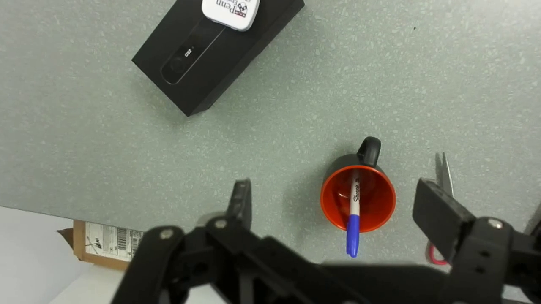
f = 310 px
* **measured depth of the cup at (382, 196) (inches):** 16.0
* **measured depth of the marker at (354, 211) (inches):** 15.3
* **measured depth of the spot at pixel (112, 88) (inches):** 19.7
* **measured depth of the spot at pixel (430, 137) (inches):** 16.8
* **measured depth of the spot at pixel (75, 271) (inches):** 33.0
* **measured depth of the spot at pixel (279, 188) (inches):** 19.3
